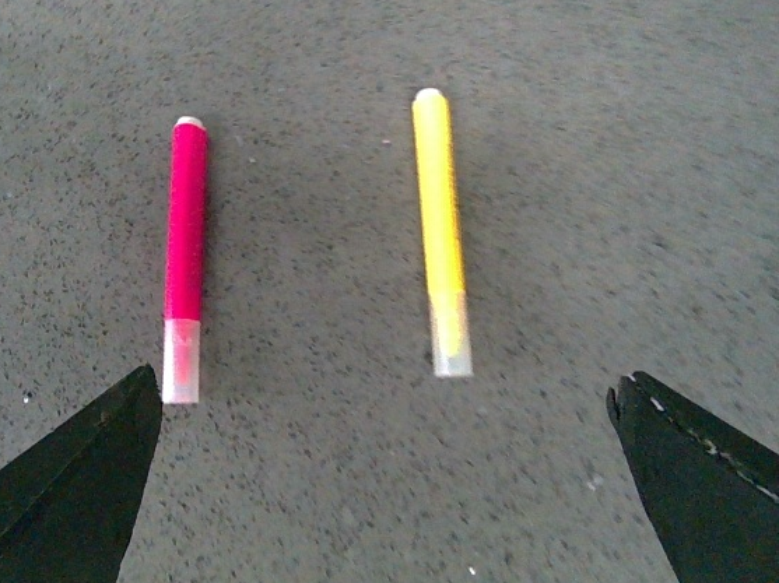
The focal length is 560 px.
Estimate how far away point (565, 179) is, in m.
0.252
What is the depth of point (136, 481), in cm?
9.1
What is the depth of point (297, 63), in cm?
27.7
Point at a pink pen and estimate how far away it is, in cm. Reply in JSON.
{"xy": [189, 136], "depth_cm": 25.8}
